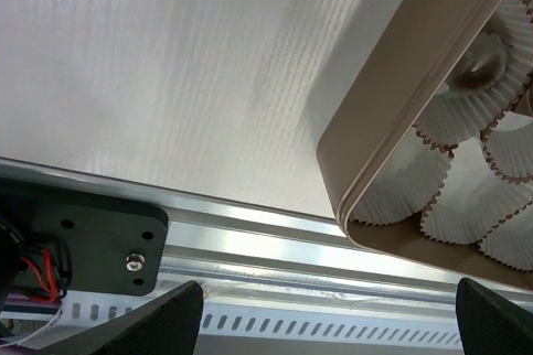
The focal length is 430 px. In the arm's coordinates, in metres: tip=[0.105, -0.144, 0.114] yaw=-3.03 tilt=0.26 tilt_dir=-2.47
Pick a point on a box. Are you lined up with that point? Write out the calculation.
Box: at (379, 120)
Going straight down, the gripper lands at: (280, 132)
Gap right in the picture ≈ 0.039 m
Gap up in the picture ≈ 0.024 m
Picture right, in the arm's axes = (cos(yaw), sin(yaw)) = (cos(-3.03), sin(-3.03)) = (-0.994, -0.111)
Picture up, in the arm's axes = (-sin(yaw), cos(yaw)) = (0.111, -0.994)
Move = gap right × picture right + gap up × picture up = 0.039 × (-0.994, -0.111) + 0.024 × (0.111, -0.994) = (-0.036, -0.028) m
Goal = tip + move = (0.105, -0.144) + (-0.036, -0.028) = (0.069, -0.172) m
Distance to move = √((-0.036)² + (-0.028)²) = 0.046 m
Lined up (within 0.02 m)? 0.046 ≥ 0.02, so no
